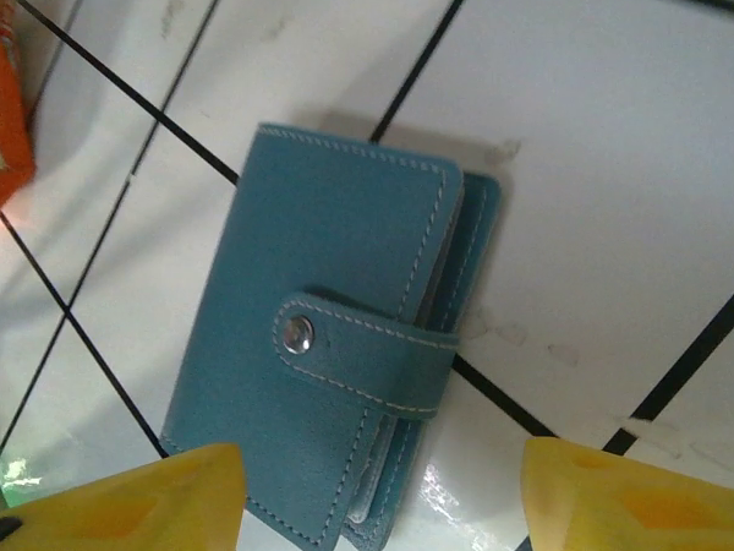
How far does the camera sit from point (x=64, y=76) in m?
about 0.243m
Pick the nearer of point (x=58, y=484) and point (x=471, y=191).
point (x=471, y=191)
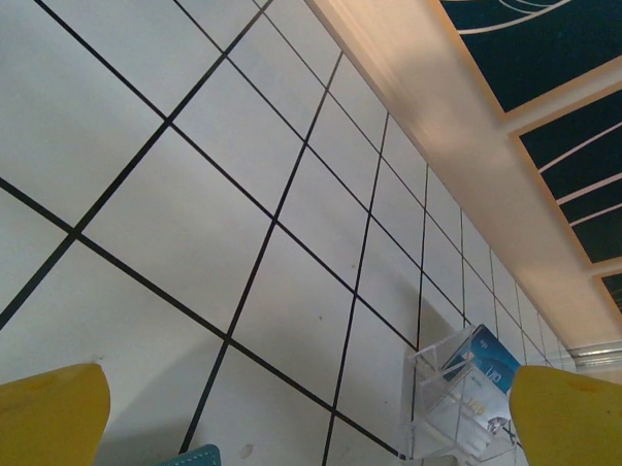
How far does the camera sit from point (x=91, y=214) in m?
about 0.200m
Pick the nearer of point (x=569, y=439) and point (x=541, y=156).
point (x=569, y=439)
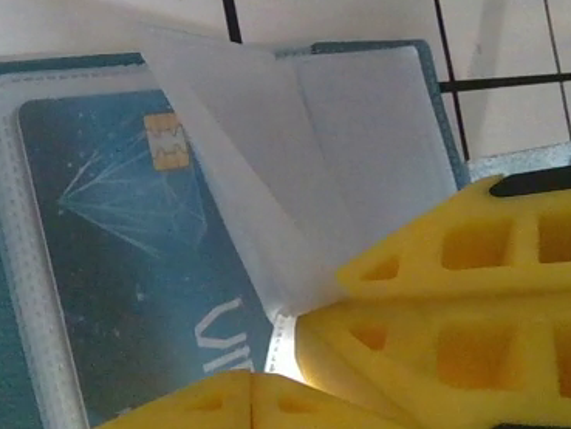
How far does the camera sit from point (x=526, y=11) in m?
about 0.269m
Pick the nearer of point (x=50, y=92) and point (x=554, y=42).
point (x=50, y=92)
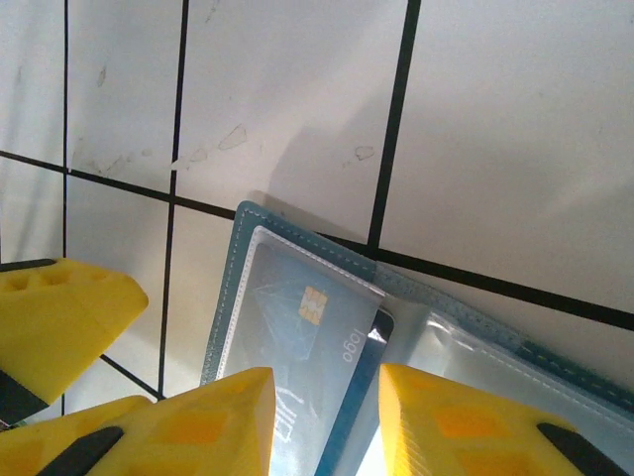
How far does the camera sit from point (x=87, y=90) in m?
about 0.205m
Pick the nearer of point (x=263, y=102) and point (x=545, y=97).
point (x=545, y=97)
